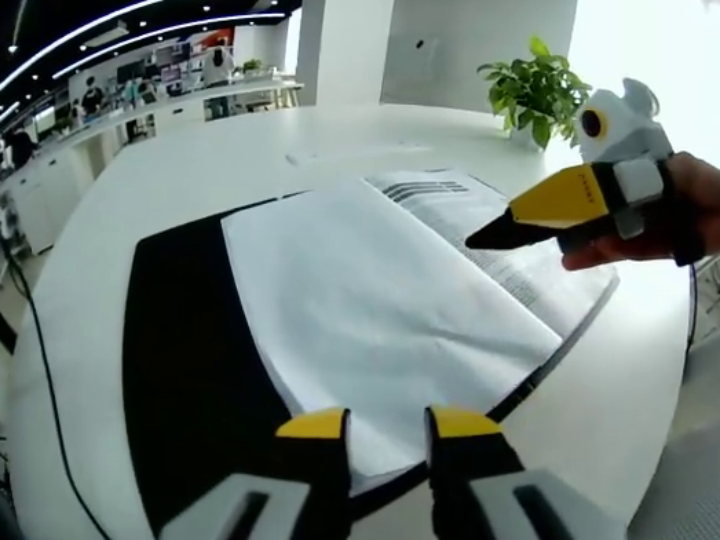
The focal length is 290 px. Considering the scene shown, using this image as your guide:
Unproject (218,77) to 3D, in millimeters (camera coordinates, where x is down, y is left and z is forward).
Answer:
(-2789, 2152, 3199)

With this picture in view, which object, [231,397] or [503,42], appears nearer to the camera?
[231,397]

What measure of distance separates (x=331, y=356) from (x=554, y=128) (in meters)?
0.88

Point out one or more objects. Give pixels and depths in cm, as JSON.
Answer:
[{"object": "blank page", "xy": [358, 303], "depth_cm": 20.8}]

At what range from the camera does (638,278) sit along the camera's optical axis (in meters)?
0.26

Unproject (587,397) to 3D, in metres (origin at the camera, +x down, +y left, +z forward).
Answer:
(0.092, -0.161, 0.146)

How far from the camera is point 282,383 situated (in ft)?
0.52

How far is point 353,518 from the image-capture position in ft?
0.34

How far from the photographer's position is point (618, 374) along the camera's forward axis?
157 millimetres

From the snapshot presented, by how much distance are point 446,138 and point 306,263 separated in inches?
22.87

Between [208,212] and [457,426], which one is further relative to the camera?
[208,212]

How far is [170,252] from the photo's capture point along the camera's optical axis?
0.824ft

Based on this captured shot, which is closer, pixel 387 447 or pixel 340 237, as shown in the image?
pixel 387 447

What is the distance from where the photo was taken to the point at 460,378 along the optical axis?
161 millimetres

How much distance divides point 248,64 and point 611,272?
561.5cm

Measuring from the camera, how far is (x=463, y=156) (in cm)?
53.7

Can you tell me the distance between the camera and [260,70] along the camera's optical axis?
3618 mm

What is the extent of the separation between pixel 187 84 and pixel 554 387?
5.16 m
